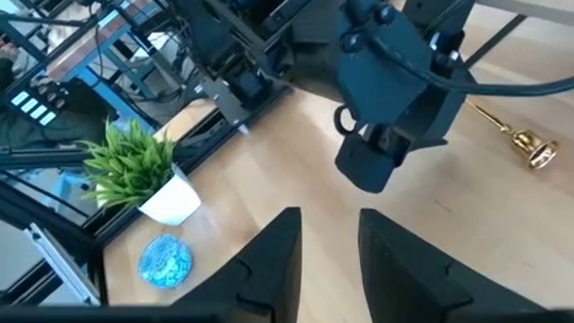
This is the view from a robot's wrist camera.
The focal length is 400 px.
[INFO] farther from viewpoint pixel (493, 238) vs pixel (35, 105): pixel (35, 105)
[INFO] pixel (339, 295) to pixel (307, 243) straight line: 7.3 centimetres
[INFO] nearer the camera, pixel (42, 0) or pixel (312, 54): pixel (312, 54)
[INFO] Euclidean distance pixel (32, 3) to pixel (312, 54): 237.3 centimetres
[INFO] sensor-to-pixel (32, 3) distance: 206.1 centimetres
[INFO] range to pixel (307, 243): 43.7 centimetres
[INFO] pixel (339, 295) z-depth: 38.1 centimetres
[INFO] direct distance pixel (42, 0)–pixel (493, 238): 241.2 centimetres
